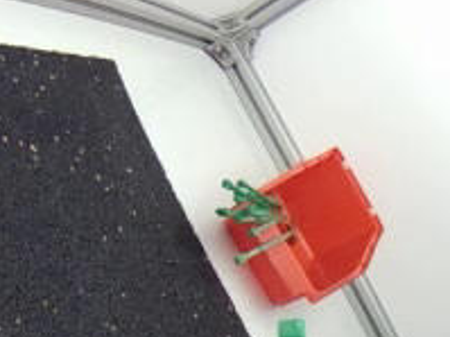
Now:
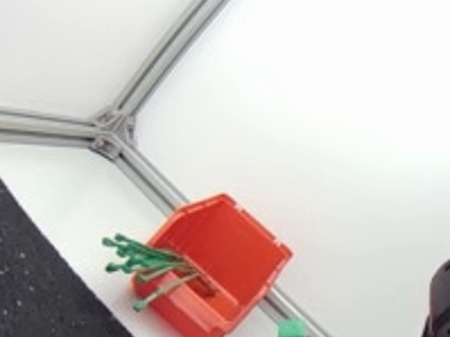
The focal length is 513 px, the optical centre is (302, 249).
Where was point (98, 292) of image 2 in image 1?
[195, 226]
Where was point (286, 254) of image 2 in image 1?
[377, 227]
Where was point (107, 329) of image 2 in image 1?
[199, 271]
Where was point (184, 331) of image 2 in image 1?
[264, 282]
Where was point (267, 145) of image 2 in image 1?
[388, 109]
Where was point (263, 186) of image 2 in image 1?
[370, 147]
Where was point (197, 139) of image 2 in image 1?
[318, 76]
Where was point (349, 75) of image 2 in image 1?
out of view
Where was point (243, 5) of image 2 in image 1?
out of view
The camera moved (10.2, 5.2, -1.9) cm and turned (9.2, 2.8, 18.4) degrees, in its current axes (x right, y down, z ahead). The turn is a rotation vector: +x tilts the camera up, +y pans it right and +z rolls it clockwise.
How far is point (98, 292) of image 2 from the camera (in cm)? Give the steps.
In image 1: (195, 226)
Lens distortion: too large to triangulate
Depth by eye ≈ 55.9 cm
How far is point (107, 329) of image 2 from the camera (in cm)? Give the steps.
In image 1: (199, 271)
Lens distortion: too large to triangulate
Depth by eye ≈ 50.7 cm
